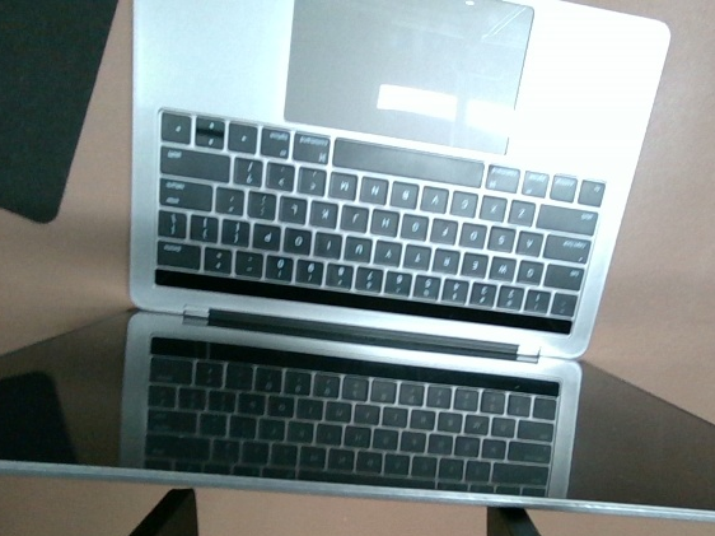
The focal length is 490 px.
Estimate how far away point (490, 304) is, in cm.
32.4
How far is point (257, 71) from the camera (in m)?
0.276
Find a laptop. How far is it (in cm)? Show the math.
Position in the image: (381, 187)
Edges: (132, 239), (612, 249)
Span in pixels = √((612 − 132)² + (249 − 239)²) = 480 px
Real span ≈ 30.3 cm
Depth = focal length × real span / span in pixels = 490 × 30.3 / 480 = 30.9 cm
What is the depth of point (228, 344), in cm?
27.8
